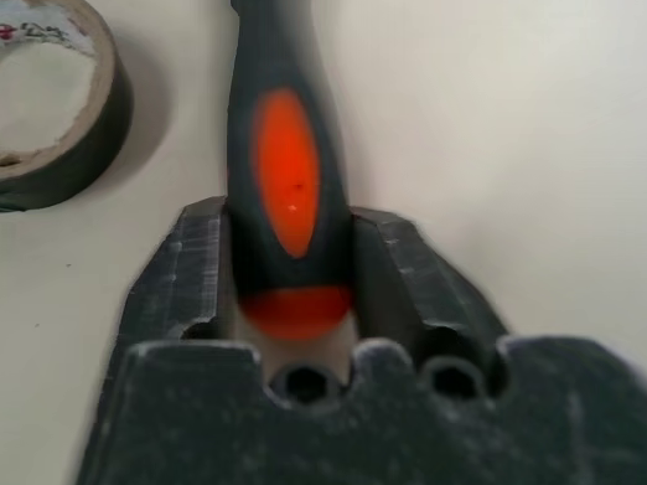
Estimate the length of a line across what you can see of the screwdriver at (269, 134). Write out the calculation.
Real span ≈ 2.1 cm
Opposite edges: (227, 139), (328, 129)
Apparent span = √((328 − 227)² + (139 − 129)²) = 101 px
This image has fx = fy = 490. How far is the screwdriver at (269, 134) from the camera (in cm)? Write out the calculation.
Distance = focal length × real span ÷ apparent span = 490 × 2.1 ÷ 101 = 10.2 cm
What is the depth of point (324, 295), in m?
0.094
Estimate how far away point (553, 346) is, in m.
0.060
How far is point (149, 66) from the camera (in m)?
0.122
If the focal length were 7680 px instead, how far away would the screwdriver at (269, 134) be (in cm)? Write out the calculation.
Distance = focal length × real span ÷ apparent span = 7680 × 2.1 ÷ 101 = 159.7 cm
